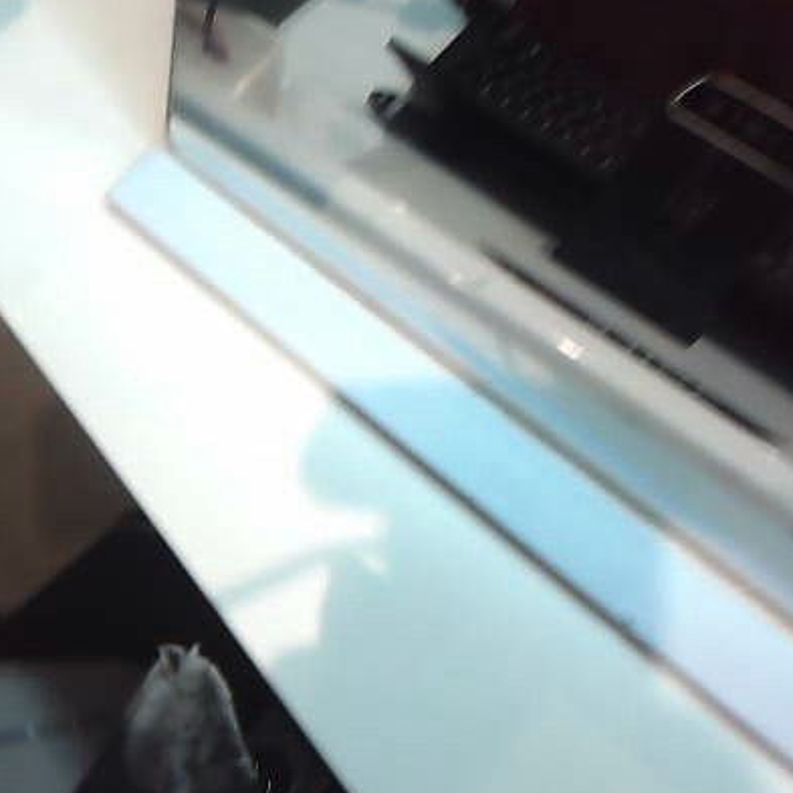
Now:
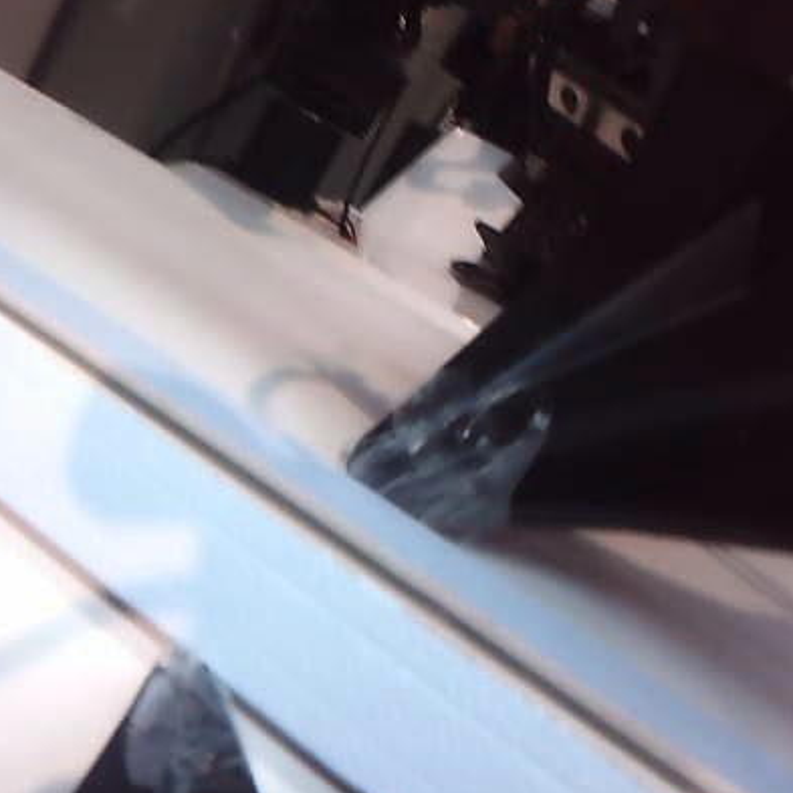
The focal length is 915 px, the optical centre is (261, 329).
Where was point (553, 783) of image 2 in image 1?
out of view
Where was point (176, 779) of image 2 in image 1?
on the gripper
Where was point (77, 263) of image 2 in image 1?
out of view
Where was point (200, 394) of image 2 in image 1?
out of view
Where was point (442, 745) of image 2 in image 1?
out of view
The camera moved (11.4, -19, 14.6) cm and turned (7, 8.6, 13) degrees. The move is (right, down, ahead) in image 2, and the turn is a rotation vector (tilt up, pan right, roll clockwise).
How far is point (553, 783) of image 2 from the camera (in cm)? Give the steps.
Same point in image 1: out of view, so can't triangulate
Depth ≈ 9.1 cm
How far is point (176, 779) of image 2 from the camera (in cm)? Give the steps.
Same point in image 1: it moves with the camera, so can't triangulate
Depth ≈ 8.2 cm
